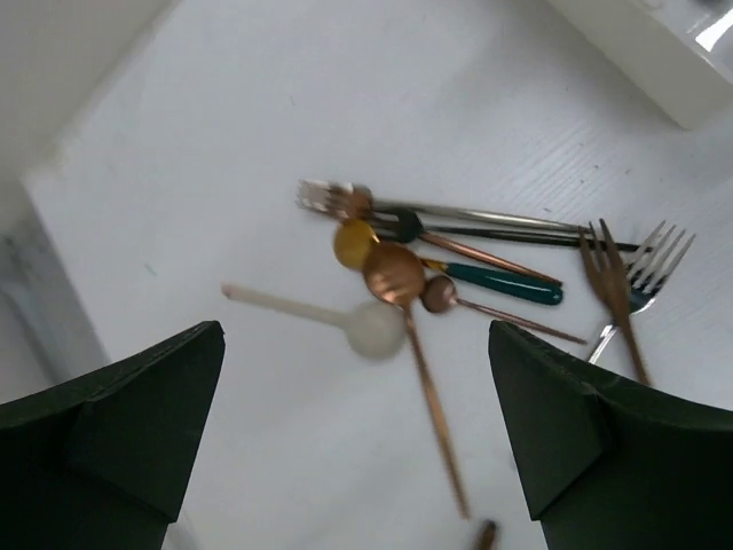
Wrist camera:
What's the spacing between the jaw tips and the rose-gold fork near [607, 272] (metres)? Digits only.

0.226

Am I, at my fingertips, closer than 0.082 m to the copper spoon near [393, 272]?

no

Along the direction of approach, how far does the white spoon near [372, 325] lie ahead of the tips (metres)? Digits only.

0.113

